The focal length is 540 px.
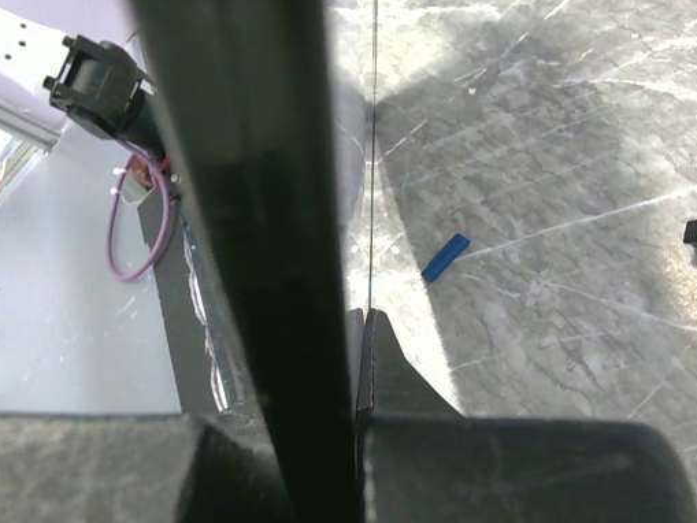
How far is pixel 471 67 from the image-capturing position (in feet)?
1.42

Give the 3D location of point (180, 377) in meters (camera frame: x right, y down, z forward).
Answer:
(-0.159, 0.110, 0.520)

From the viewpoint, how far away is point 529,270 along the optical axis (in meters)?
0.35

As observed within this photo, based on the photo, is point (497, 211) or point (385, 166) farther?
point (385, 166)

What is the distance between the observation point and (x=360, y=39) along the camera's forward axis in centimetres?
51.8

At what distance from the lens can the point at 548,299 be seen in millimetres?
336

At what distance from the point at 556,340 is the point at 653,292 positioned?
62 millimetres

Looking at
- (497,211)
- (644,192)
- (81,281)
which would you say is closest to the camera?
(644,192)

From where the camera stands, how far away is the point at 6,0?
768 millimetres

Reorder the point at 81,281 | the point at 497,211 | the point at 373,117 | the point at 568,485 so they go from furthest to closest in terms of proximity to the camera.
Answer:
the point at 81,281 → the point at 373,117 → the point at 497,211 → the point at 568,485

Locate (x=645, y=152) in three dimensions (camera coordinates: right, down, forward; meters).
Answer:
(0.188, -0.069, 0.328)

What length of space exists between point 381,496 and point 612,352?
313 mm

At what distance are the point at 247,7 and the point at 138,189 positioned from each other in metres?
0.69

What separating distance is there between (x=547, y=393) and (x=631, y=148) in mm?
165

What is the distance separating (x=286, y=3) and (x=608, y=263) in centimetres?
32.5

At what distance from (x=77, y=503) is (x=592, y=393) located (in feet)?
1.05

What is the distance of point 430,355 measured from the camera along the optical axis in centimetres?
37.4

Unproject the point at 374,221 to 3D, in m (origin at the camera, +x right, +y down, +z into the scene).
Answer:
(0.022, -0.033, 0.443)

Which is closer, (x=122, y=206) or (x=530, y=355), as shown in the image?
(x=530, y=355)

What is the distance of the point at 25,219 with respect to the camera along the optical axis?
869 mm

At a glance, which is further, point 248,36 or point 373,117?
point 373,117

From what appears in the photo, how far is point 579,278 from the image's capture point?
32.9 centimetres

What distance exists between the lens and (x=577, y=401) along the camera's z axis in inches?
12.07
